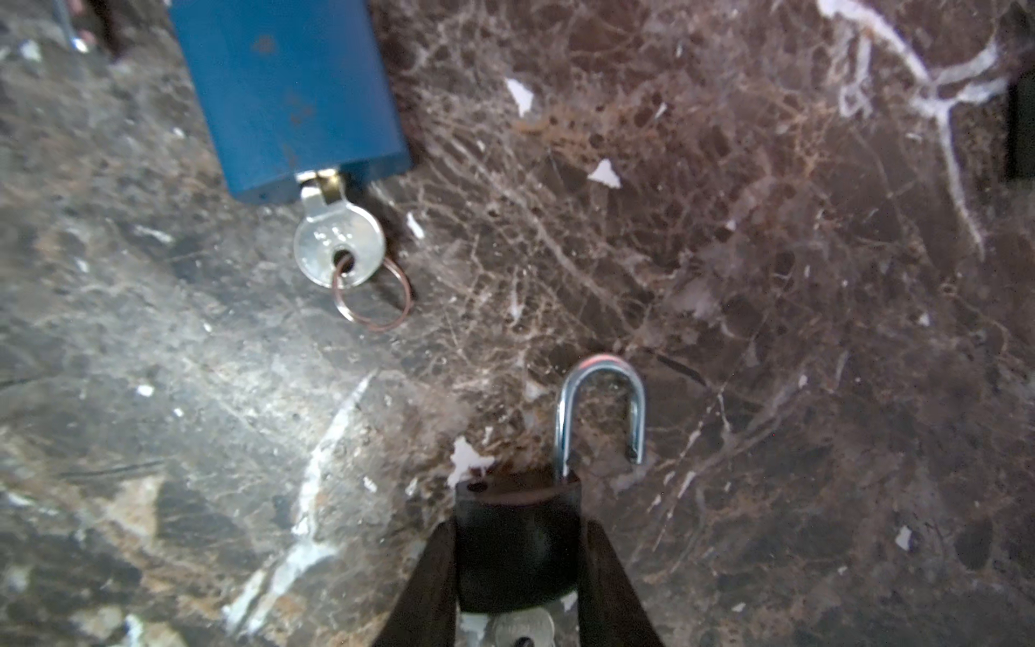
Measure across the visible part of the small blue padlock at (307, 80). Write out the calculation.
Real size: about 3.6 cm
Edges: (203, 110), (381, 59)
Size in pixels = sqrt((381 - 203)^2 + (110 - 59)^2) = 185 px
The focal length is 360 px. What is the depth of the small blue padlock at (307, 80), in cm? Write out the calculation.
Distance from the camera = focal length * real size / size in pixels = 360 * 3.6 / 185 = 7.0 cm
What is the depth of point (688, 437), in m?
0.11
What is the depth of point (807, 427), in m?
0.11
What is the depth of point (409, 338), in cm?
9.3
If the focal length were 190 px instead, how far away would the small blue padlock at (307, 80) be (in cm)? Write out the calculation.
Distance from the camera = focal length * real size / size in pixels = 190 * 3.6 / 185 = 3.7 cm
